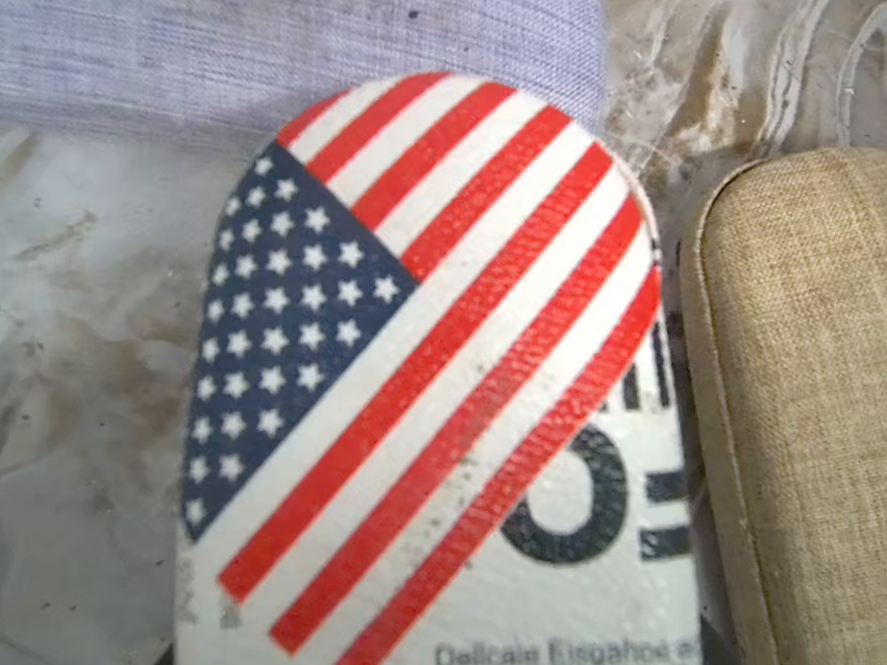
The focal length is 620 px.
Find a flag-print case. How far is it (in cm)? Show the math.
Location: (440, 578)
Endpoints: (185, 448), (679, 441)
Size in pixels = sqrt((679 - 185)^2 + (448 - 441)^2) = 494 px
Real size: about 5.5 cm
Depth = focal length * real size / size in pixels = 620 * 5.5 / 494 = 6.9 cm
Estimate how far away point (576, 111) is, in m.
0.13
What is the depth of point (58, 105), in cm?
12.0
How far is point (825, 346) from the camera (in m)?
0.12
